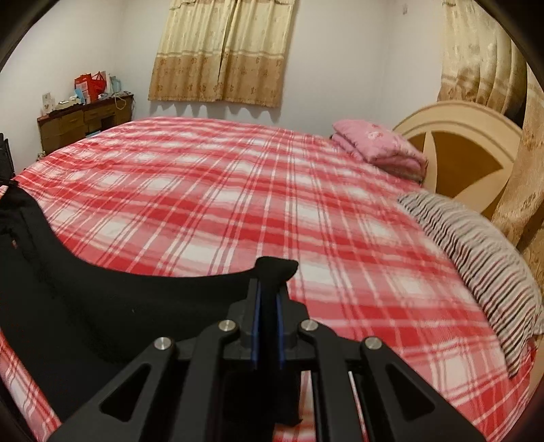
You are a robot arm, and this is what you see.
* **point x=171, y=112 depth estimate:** 1966 millimeters
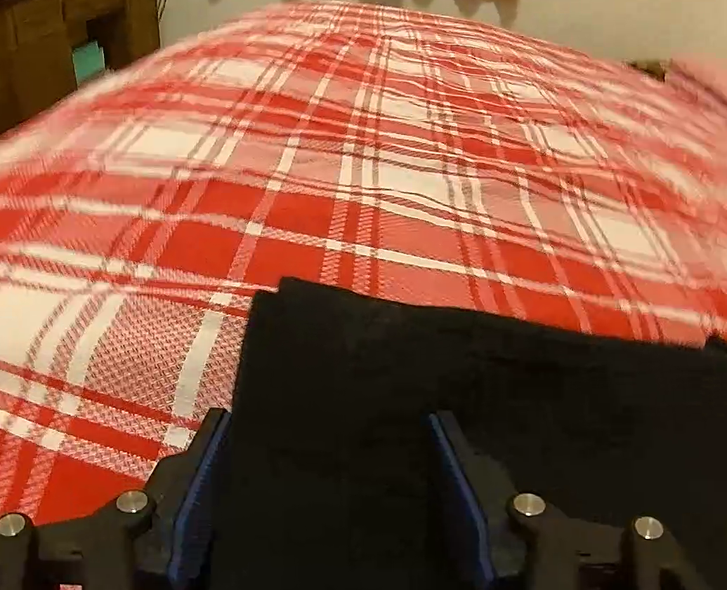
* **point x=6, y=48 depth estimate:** 889 millimeters
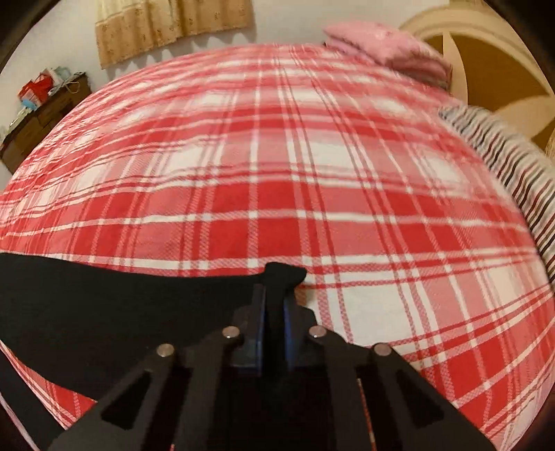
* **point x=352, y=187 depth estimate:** 191 millimeters
